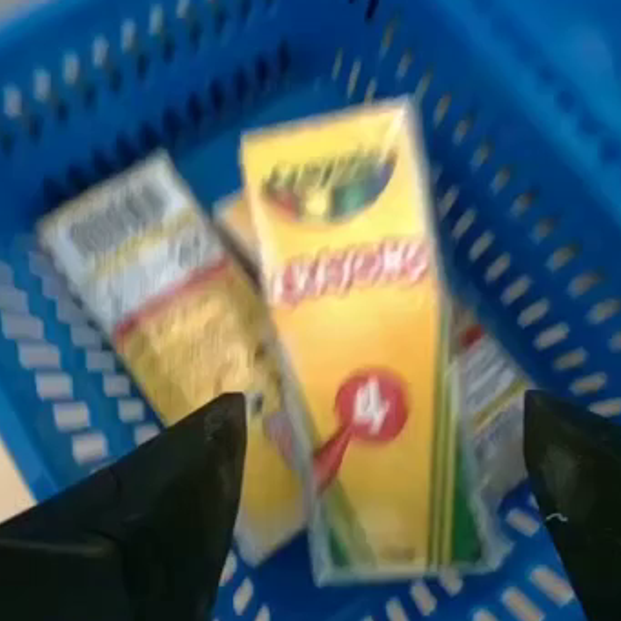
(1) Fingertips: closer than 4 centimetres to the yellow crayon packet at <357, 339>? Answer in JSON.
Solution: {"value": true}
